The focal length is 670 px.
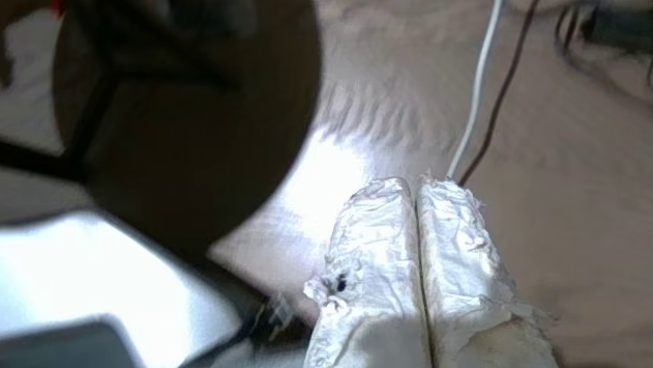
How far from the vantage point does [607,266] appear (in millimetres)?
762

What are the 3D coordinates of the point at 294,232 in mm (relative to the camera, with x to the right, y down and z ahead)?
(-38, 60, 817)

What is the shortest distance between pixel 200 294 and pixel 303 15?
415 millimetres

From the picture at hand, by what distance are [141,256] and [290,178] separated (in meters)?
0.280

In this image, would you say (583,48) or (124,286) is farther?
(583,48)

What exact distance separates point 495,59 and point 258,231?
1.165ft

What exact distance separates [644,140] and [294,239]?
43.4cm

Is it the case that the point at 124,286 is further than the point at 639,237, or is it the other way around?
the point at 639,237

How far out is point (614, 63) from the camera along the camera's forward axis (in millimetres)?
793

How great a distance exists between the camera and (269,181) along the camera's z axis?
82.9 centimetres

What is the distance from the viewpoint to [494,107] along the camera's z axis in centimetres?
80.5

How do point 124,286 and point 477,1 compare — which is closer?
point 124,286

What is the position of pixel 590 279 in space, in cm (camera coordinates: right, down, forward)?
(31.0, 11.2, 76.3)

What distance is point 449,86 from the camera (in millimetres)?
814

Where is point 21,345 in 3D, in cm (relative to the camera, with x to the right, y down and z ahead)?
(-26.5, 14.1, 57.8)

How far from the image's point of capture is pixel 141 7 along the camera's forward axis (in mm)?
600

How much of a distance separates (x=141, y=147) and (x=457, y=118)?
0.397m

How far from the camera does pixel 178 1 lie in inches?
33.92

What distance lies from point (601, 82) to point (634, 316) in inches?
11.00

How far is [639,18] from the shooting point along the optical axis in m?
0.772

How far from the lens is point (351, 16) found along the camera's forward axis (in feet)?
2.744
